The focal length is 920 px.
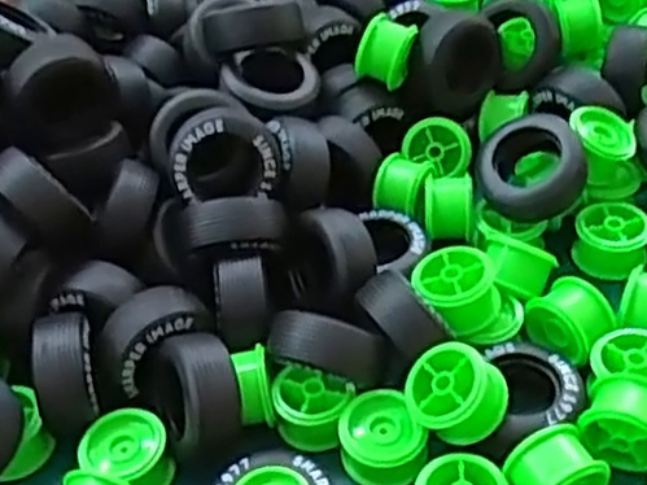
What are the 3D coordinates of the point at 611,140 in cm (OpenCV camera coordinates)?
(13.8, -4.9, 44.5)

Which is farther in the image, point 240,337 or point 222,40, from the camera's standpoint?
point 222,40

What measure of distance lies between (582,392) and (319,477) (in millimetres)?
108

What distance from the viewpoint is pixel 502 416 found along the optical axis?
1.144 ft

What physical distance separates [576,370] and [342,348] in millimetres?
96

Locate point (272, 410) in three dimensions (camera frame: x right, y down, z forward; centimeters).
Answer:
(-2.0, 6.6, 36.4)

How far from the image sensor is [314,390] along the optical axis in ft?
1.213

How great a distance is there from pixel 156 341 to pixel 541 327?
0.161 m

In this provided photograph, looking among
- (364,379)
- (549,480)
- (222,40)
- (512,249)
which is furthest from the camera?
(222,40)

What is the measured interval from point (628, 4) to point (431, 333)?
0.938ft

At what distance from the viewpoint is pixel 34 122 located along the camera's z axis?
1.375ft

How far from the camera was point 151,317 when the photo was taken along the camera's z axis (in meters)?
0.366

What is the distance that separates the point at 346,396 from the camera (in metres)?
0.365

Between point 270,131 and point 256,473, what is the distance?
0.159 meters

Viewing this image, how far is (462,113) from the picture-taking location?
1.596 feet

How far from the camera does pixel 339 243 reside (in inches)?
15.66

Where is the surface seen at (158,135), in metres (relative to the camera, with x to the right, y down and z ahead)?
(-0.076, -0.049, 0.427)

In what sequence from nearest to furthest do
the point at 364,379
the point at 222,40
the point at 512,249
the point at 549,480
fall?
the point at 549,480 < the point at 364,379 < the point at 512,249 < the point at 222,40

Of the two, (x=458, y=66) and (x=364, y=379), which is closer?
(x=364, y=379)

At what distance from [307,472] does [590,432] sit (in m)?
0.109

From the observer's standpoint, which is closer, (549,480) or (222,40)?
(549,480)

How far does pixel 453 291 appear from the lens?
1.229 feet

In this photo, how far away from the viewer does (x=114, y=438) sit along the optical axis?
361mm
